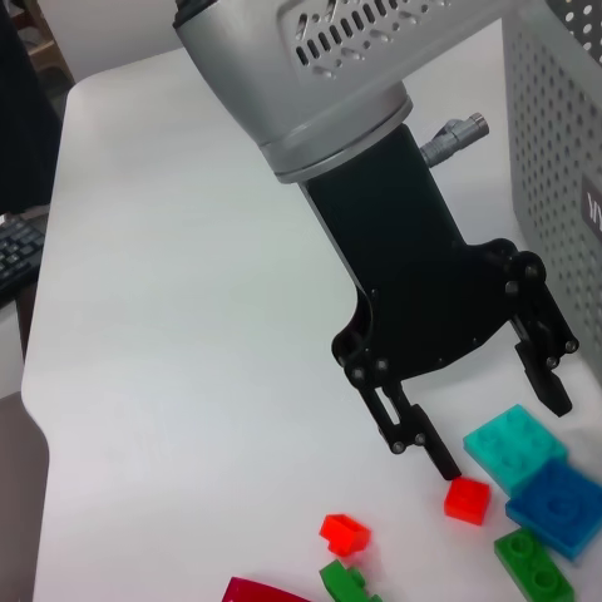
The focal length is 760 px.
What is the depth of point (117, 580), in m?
0.349
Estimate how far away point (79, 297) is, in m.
0.503
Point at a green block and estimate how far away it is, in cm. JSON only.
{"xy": [524, 557], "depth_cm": 29.7}
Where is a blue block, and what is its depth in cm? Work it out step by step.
Pixel: (559, 504)
Edge pixels: (538, 538), (584, 475)
Span in pixels = √((584 − 538)² + (538 − 475)²) = 78 px
Actual span ≈ 3.3 cm
Distance from the camera = focal length × actual span ÷ span in pixels = 760 × 3.3 ÷ 78 = 32.2 cm
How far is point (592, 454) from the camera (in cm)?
33.0
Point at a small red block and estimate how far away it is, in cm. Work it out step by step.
Pixel: (465, 502)
Edge pixels: (461, 519), (473, 480)
Span in pixels = √((473 − 461)² + (519 − 480)²) = 41 px
Actual span ≈ 1.8 cm
Distance from the camera = focal length × actual span ÷ span in pixels = 760 × 1.8 ÷ 41 = 33.4 cm
